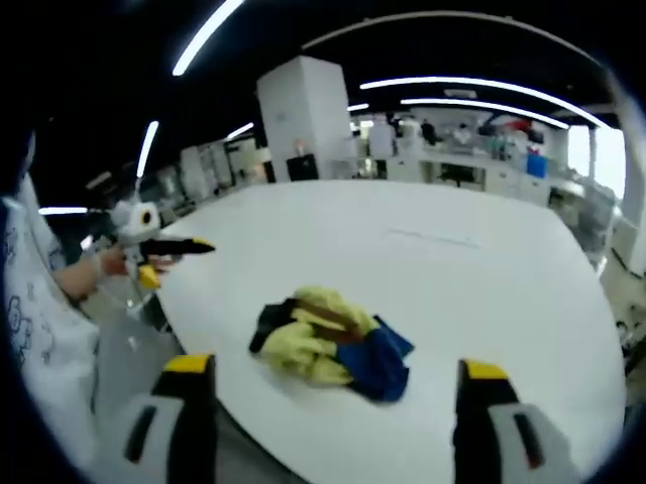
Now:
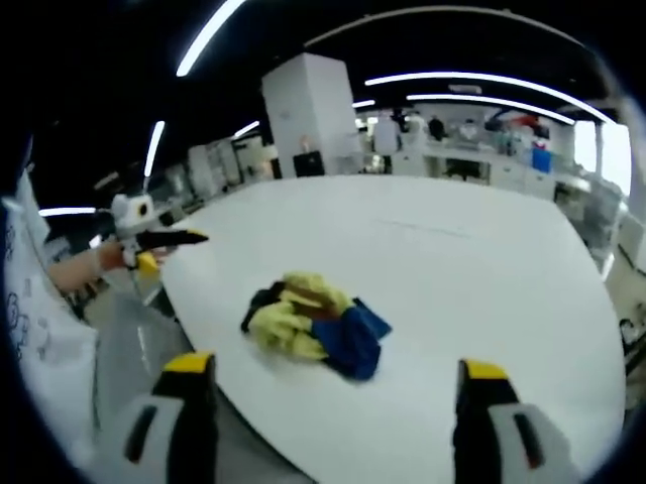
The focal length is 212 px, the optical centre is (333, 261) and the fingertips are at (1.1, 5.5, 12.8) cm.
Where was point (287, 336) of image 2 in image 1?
[307, 361]
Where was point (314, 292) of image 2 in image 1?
[334, 312]
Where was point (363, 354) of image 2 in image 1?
[392, 377]
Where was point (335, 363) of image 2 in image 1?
[361, 387]
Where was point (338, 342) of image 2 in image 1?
[365, 366]
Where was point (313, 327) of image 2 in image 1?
[338, 352]
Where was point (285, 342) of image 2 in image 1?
[304, 367]
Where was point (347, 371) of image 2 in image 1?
[374, 394]
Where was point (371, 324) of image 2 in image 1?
[396, 344]
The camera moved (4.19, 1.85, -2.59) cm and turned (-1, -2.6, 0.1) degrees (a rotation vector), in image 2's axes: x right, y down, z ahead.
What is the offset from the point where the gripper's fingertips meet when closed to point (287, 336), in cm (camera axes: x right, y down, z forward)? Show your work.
Same point in image 1: (307, 361)
Lens distortion: small
With the camera's turn undone = (307, 361) rotated by (1, 2.6, -0.1) degrees = (317, 356)
Shift in x = 317 - 287 = 30 px
Pixels from centre = 317 - 333 = -16 px
Depth = (focal length * move right - pixels from centre * move ahead) / shift = (212 * 4.19 - (-16) * (-2.59)) / 30 = (888.28 - 41.44) / 30 = 846.84 / 30 = 28.2 cm
Right of the camera ≈ -6.5 cm
Down from the camera ≈ 10.7 cm
From the fingertips = (right, down, depth) - fingertips = (-6.5, 10.7, 28.2) - (1.1, 5.5, 12.8) = (-7.6, 5.2, 15.4) cm
Would the fingertips close on that exact spot? no
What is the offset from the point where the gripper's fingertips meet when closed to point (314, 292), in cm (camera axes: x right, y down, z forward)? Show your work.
Same point in image 1: (334, 312)
Lens distortion: small
With the camera's turn undone = (334, 312) rotated by (1, 2.6, -0.1) degrees = (344, 308)
Shift in x = 344 - 314 = 30 px
Pixels from centre = 344 - 333 = 11 px
Depth = (focal length * move right - pixels from centre * move ahead) / shift = (212 * 4.19 - 11 * (-2.59)) / 30 = (888.28 - (-28.49)) / 30 = 916.77 / 30 = 30.6 cm
Right of the camera = (x - centre x) * depth / focal length = (314 - 333) * 30.6 / 212 = -2.7 cm
Down from the camera = (y - centre y) * depth / focal length = (292 - 261) * 30.6 / 212 = 4.5 cm
From the fingertips = (right, down, depth) - fingertips = (-2.7, 4.5, 30.6) - (1.1, 5.5, 12.8) = (-3.8, -1.0, 17.8) cm
Would the fingertips close on that exact spot? no
